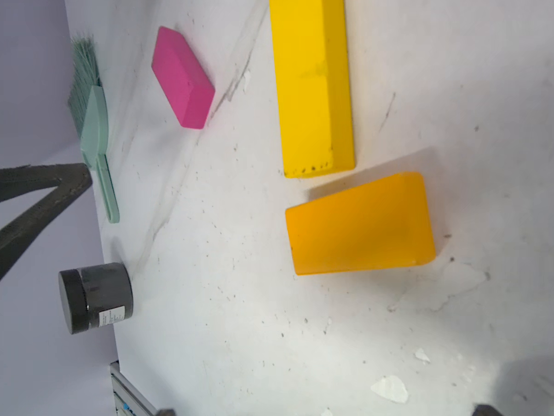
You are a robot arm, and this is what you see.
Q1. Can you measure the green brush at (86, 102) to the magenta block at (187, 89), in cm?
A1. 29.4 cm

Q2. What's the real length of the magenta block, longest dimension, in cm?
A2. 6.5 cm

Q3. What's the camera's distance to the green brush, in cm?
A3. 38.1 cm

